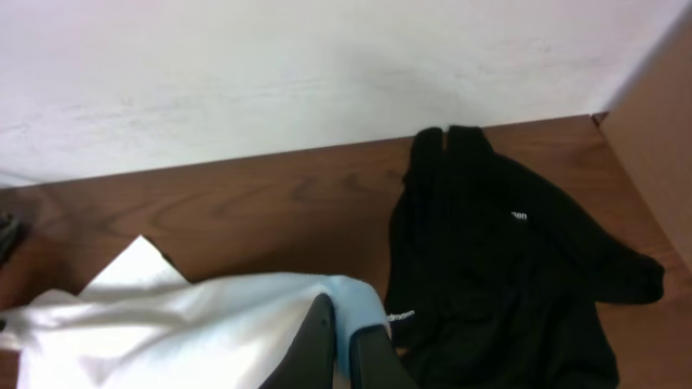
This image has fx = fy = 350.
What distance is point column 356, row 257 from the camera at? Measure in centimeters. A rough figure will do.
About 54 cm from the camera.
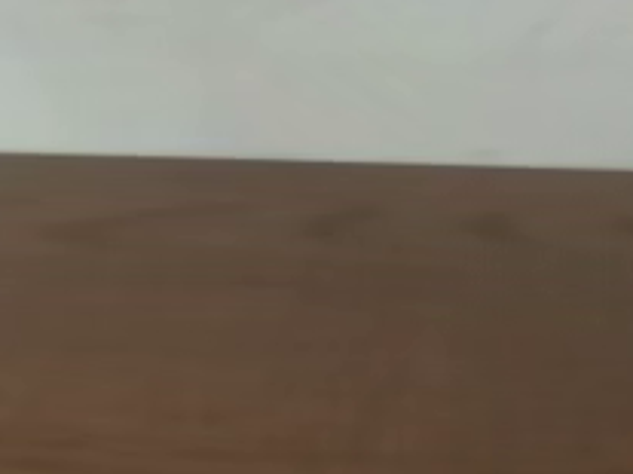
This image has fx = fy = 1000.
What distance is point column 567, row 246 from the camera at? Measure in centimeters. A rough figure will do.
About 54 cm from the camera.
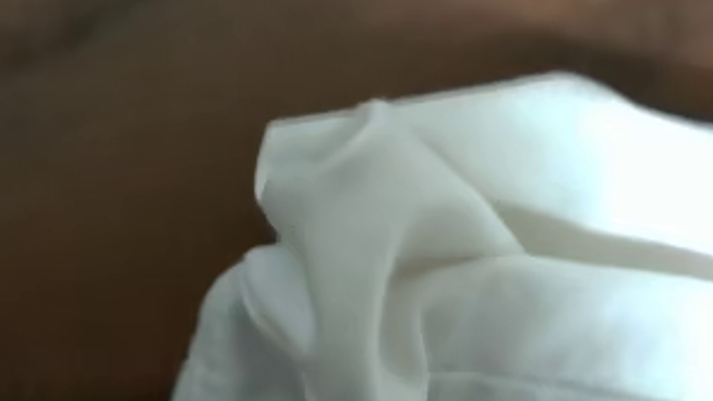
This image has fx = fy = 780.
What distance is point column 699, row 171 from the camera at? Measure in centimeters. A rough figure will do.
About 11 cm from the camera.
